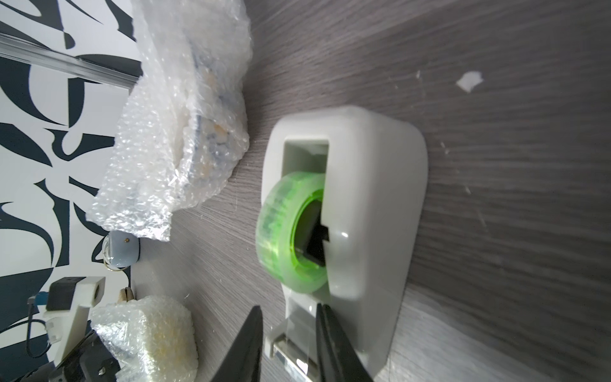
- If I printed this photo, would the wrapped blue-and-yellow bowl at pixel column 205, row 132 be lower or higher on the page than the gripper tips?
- Higher
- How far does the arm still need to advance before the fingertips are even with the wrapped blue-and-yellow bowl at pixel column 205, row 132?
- 7.7 cm
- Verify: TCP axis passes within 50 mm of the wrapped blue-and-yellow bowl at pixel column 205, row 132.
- No
